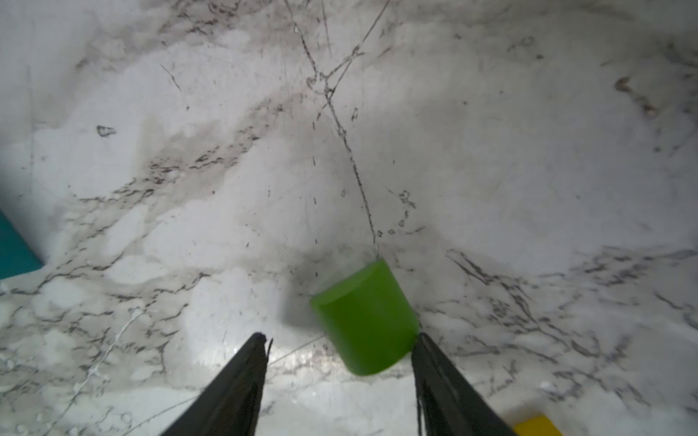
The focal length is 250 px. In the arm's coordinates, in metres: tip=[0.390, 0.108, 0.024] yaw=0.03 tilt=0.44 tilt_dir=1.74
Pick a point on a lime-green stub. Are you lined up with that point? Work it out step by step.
Lime-green stub: pixel (364, 312)
Where the gripper would land: (343, 353)
Offset right in the picture ≈ 0.008 m
Offset up in the picture ≈ 0.018 m
Picture right, in the arm's axes = (cos(yaw), sin(yaw)) = (cos(0.03), sin(0.03)) = (1.000, 0.030)
Picture up, in the arm's axes = (-sin(yaw), cos(yaw)) = (-0.030, 1.000)
Move = offset right × picture right + offset up × picture up = 0.008 × (1.000, 0.030) + 0.018 × (-0.030, 1.000) = (0.007, 0.018) m
Target = tip + move = (0.390, 0.108) + (0.007, 0.018) = (0.397, 0.126) m
Length of the move = √(0.007² + 0.018²) = 0.019 m
Lined up (within 0.02 m)? 0.019 < 0.02, so yes
